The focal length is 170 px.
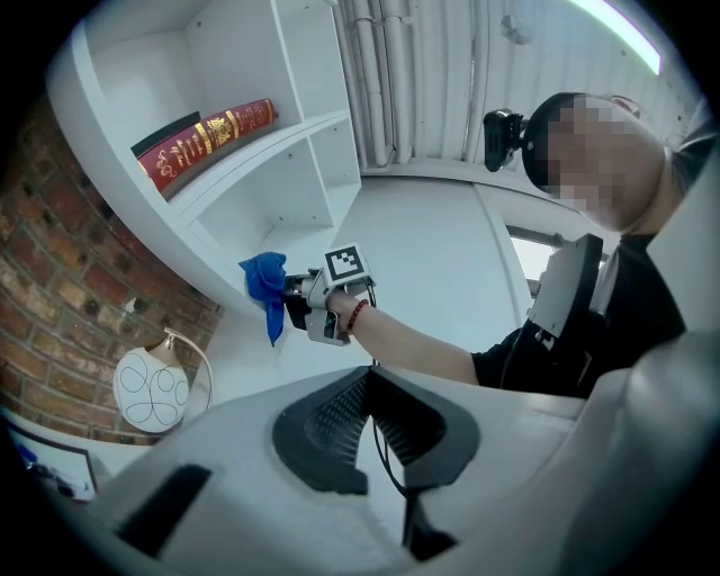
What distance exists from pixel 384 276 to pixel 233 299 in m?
0.654

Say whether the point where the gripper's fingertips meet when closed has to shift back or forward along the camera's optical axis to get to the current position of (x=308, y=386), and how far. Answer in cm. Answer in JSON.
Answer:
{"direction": "back", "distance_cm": 3.0}

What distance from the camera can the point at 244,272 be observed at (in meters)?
0.222

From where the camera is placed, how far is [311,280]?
0.874 feet

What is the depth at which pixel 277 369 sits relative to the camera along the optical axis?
12.19 inches

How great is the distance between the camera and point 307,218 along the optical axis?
1.617 feet

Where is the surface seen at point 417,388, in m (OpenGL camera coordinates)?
(0.026, -0.053, -0.076)

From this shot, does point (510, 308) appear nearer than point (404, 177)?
Yes

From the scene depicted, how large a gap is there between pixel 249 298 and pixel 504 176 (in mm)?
1889

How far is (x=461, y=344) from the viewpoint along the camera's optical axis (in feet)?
1.964

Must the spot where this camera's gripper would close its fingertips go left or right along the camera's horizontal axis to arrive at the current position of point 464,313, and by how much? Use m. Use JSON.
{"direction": "right", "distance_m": 0.416}

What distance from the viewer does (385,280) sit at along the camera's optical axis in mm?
811

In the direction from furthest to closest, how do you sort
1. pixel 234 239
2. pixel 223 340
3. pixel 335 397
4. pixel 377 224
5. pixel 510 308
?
pixel 377 224 > pixel 510 308 > pixel 234 239 > pixel 223 340 > pixel 335 397

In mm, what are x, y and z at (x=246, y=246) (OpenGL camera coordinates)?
(-367, 116, -460)

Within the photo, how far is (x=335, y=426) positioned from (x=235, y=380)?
0.386 meters

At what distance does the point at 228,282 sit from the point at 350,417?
226mm

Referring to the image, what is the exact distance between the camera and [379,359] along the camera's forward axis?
24.5 centimetres

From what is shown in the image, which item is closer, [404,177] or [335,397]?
[335,397]

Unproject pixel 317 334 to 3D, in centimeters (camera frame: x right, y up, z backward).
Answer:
(-7.3, -7.8, -25.2)

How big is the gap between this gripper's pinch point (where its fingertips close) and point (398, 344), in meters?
0.143

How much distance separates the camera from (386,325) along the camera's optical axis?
25.5 cm

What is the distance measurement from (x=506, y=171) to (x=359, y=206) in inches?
56.30

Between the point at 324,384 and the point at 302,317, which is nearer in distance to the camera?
the point at 324,384

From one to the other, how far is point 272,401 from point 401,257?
2.860 feet

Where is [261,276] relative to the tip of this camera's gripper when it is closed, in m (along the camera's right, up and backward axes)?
(-0.167, 0.066, -0.128)

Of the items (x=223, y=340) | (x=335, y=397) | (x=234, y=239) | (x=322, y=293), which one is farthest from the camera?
(x=234, y=239)

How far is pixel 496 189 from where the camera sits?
116.5 cm
